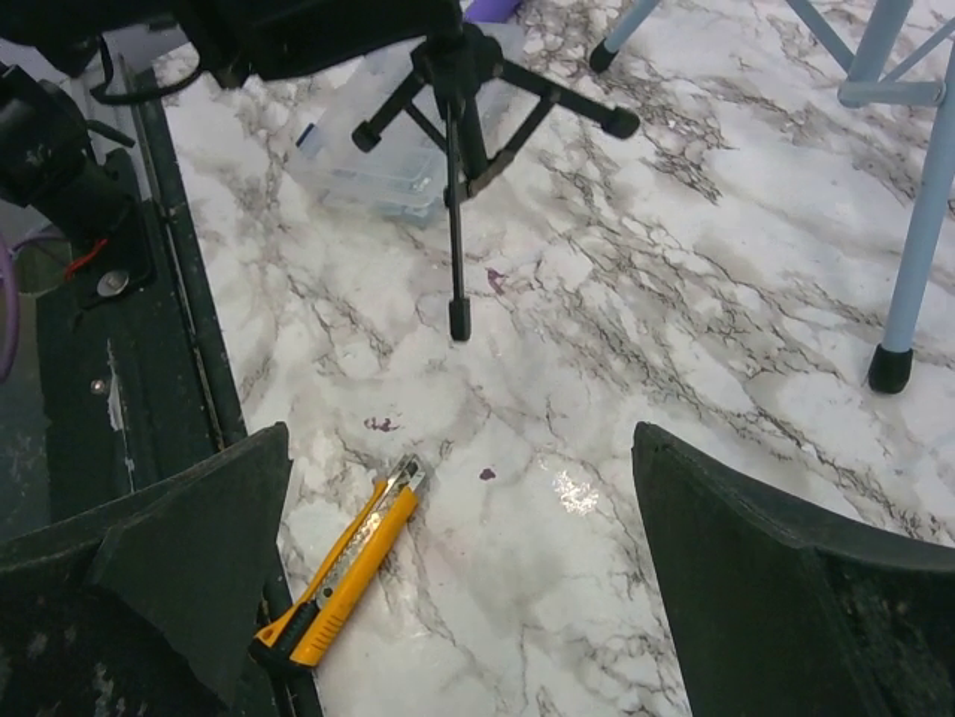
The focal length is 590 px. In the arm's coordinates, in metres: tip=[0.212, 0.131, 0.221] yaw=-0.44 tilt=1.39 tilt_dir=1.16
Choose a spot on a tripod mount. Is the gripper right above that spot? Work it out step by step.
Tripod mount: pixel (458, 60)
Spot straight below the gripper: (541, 580)
Offset right in the image ≈ -0.004 m
Offset up in the image ≈ 0.174 m
Image right, in the arm's axes = (cos(yaw), sin(yaw)) = (cos(-0.44), sin(-0.44)) = (0.905, -0.426)
Image up, in the arm's axes = (-sin(yaw), cos(yaw)) = (0.426, 0.905)
Move = offset right · image right + offset up · image up = -0.004 · (0.905, -0.426) + 0.174 · (0.426, 0.905) = (0.071, 0.159) m
Goal = tip + move = (0.212, 0.131) + (0.071, 0.159) = (0.283, 0.290) m
Length of the move = √(0.071² + 0.159²) = 0.174 m
Lined up (within 0.02 m)? 0.174 ≥ 0.02, so no
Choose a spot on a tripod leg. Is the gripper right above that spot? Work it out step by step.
Tripod leg: pixel (615, 120)
Spot straight below the gripper: (541, 580)
Offset right in the image ≈ 0.064 m
Offset up in the image ≈ 0.204 m
Image right, in the arm's axes = (cos(yaw), sin(yaw)) = (cos(-0.44), sin(-0.44)) = (0.905, -0.426)
Image up, in the arm's axes = (-sin(yaw), cos(yaw)) = (0.426, 0.905)
Move = offset right · image right + offset up · image up = 0.064 · (0.905, -0.426) + 0.204 · (0.426, 0.905) = (0.145, 0.157) m
Goal = tip + move = (0.212, 0.131) + (0.145, 0.157) = (0.357, 0.288) m
Length of the move = √(0.145² + 0.157²) = 0.214 m
Lined up (within 0.02 m)? 0.214 ≥ 0.02, so no
